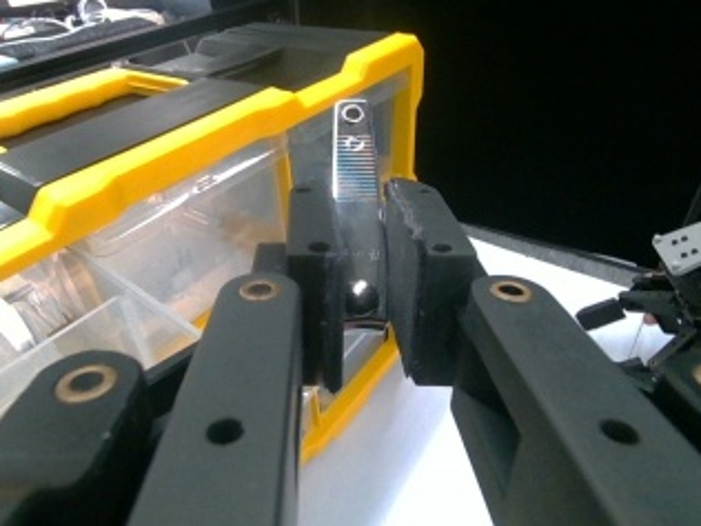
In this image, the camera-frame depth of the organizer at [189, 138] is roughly 20.3 cm.
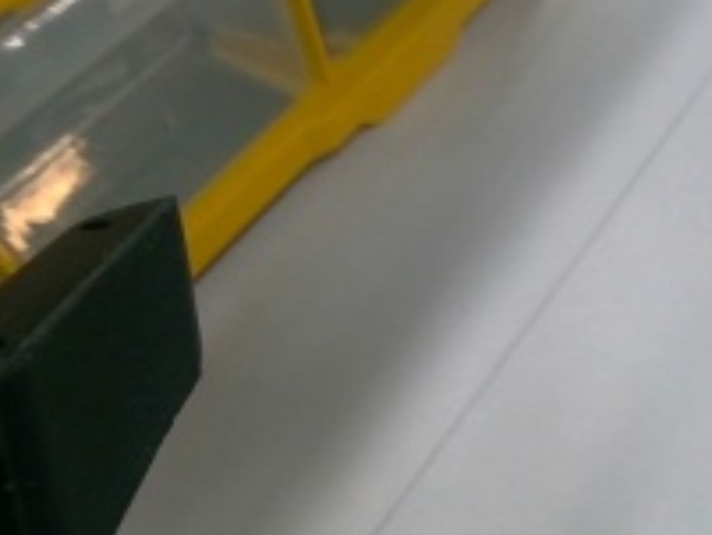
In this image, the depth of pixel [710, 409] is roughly 20.0 cm.
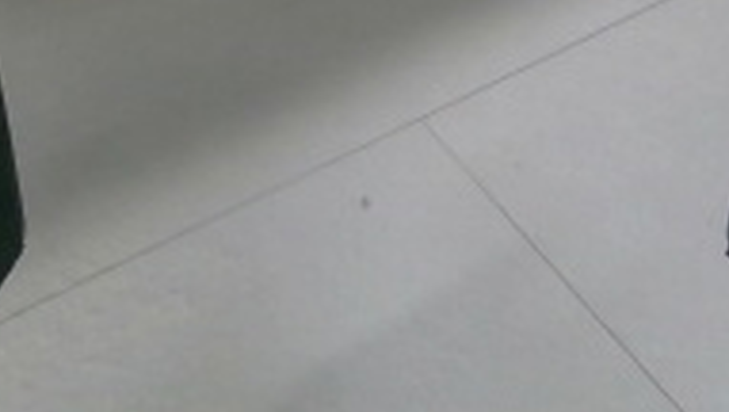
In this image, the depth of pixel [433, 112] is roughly 19.1 cm.
